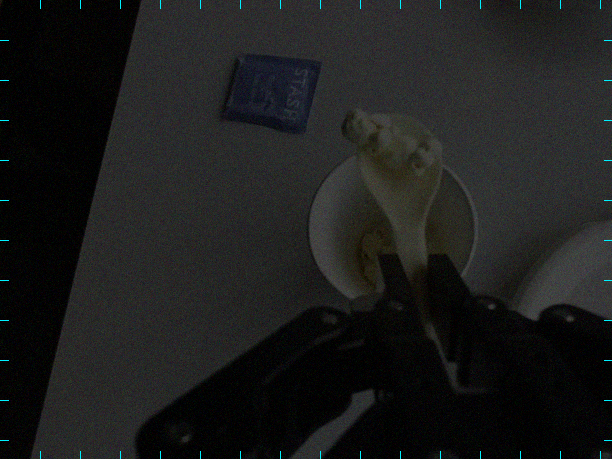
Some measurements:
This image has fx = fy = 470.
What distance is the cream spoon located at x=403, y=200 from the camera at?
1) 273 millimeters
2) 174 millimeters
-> 2) 174 millimeters
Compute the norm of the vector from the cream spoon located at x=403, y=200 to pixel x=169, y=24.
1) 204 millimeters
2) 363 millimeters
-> 2) 363 millimeters
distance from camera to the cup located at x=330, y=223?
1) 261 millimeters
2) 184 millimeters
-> 1) 261 millimeters
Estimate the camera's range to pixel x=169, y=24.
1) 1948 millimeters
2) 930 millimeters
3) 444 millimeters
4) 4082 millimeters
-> 3) 444 millimeters
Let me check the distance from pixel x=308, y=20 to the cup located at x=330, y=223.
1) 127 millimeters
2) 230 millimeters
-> 2) 230 millimeters
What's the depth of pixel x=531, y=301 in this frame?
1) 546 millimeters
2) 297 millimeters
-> 2) 297 millimeters
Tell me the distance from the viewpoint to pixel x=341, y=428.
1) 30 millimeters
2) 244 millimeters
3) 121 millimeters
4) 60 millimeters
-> 3) 121 millimeters
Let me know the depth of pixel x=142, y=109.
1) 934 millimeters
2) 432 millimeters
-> 2) 432 millimeters
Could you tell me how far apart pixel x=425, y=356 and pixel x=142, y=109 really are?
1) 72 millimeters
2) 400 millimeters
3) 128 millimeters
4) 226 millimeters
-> 2) 400 millimeters
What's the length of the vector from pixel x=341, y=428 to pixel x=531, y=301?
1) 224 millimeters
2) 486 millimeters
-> 1) 224 millimeters
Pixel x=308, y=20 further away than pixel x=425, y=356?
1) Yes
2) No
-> 1) Yes
